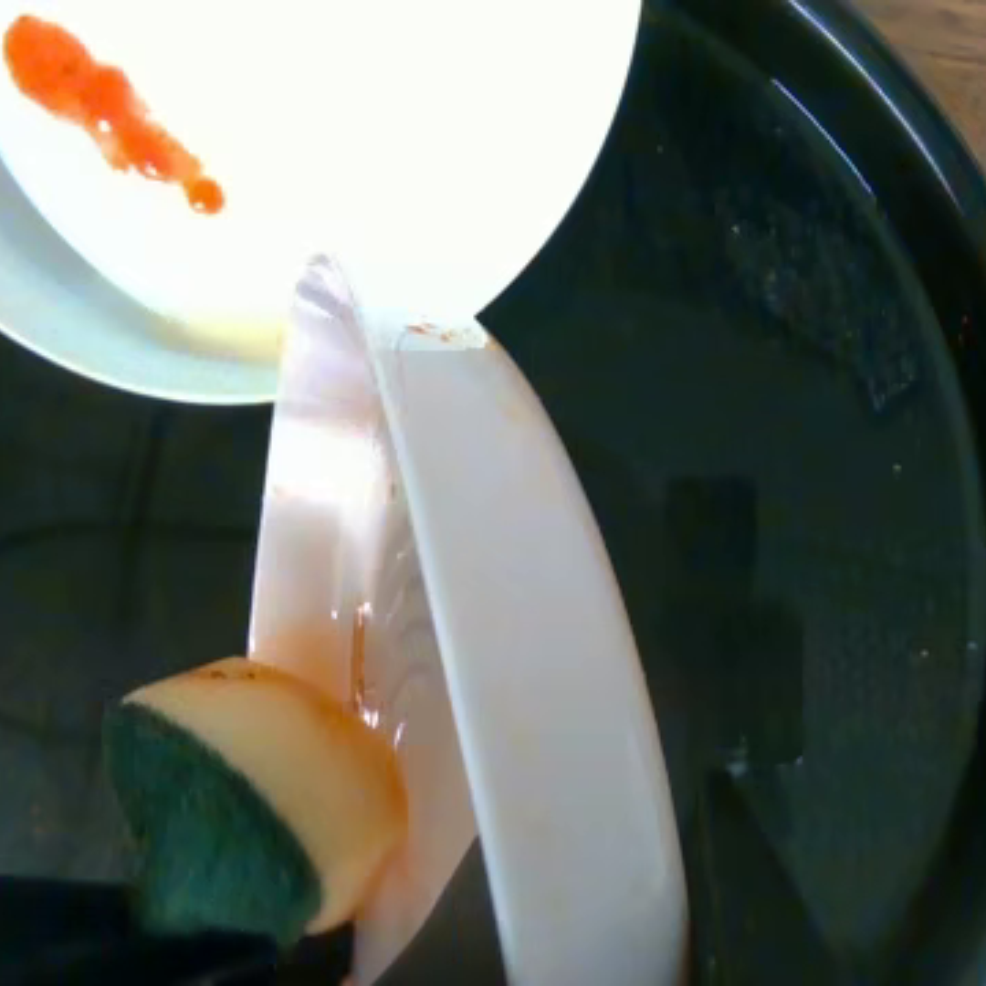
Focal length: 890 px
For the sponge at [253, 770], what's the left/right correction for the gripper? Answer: That's 2.4in left.
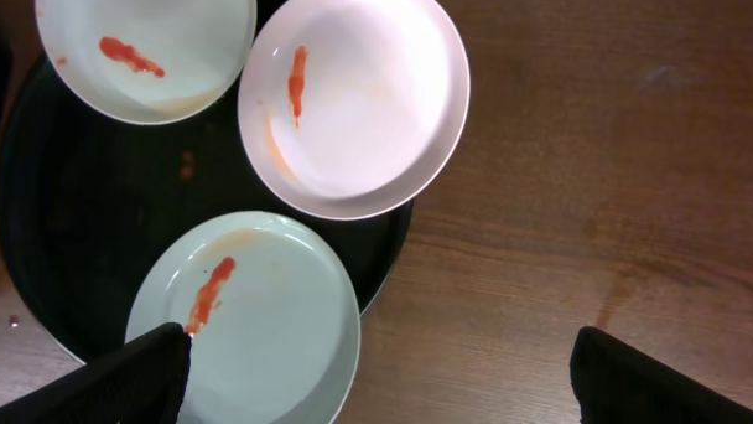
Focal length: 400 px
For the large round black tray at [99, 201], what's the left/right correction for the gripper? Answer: That's 9.9in left.
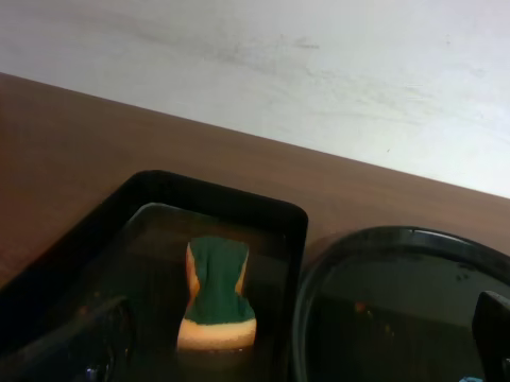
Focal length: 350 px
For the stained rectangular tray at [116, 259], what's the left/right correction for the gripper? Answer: That's 6.6in left.
